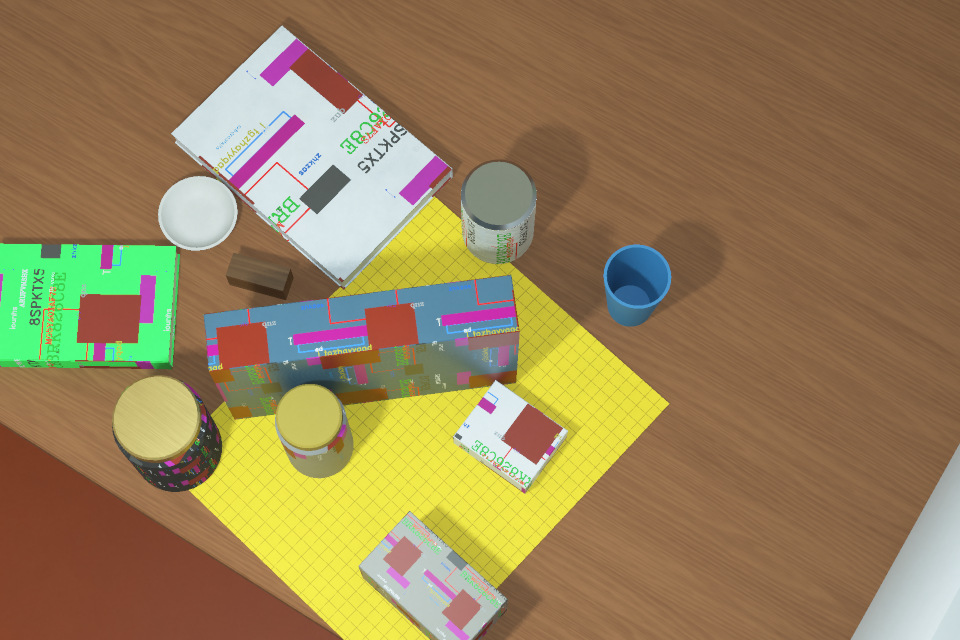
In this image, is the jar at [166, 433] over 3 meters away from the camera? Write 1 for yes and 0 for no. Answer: 0
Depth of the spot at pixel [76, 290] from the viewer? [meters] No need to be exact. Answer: Estimated at 1.8 meters.
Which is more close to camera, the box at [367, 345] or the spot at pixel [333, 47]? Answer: The box at [367, 345], I think.
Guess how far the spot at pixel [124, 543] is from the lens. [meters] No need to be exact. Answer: I'd estimate 2.5 meters.
